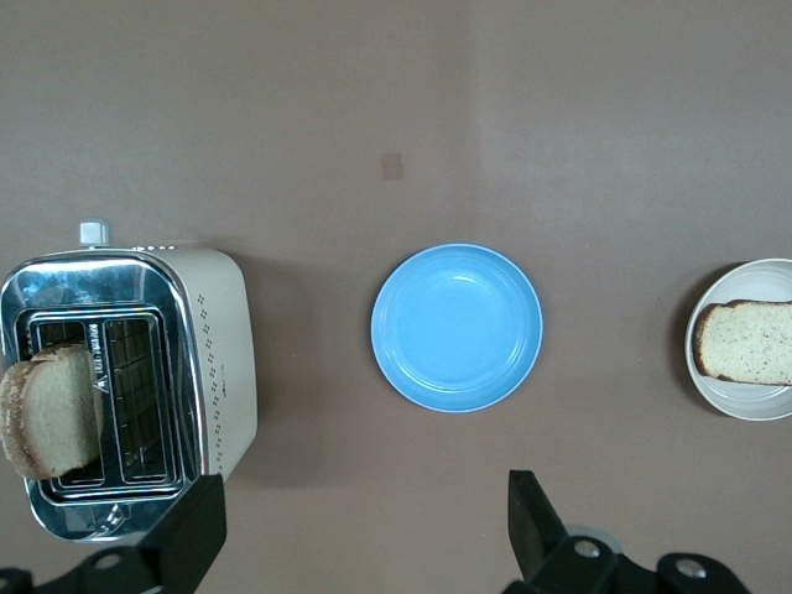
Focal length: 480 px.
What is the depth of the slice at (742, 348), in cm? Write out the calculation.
Actual span ≈ 10.0 cm
Edge pixels: (742, 301), (742, 383)
Span in pixels = 383 − 301 = 82 px
Depth = focal length × actual span ÷ span in pixels = 480 × 10.0 ÷ 82 = 58.5 cm
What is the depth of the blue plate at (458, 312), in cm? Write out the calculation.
Actual span ≈ 19.9 cm
Edge pixels: (371, 327), (542, 327)
Span in pixels = 542 − 371 = 171 px
Depth = focal length × actual span ÷ span in pixels = 480 × 19.9 ÷ 171 = 55.9 cm
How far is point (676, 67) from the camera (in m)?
0.547
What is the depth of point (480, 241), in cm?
56.5
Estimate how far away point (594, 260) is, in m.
0.572
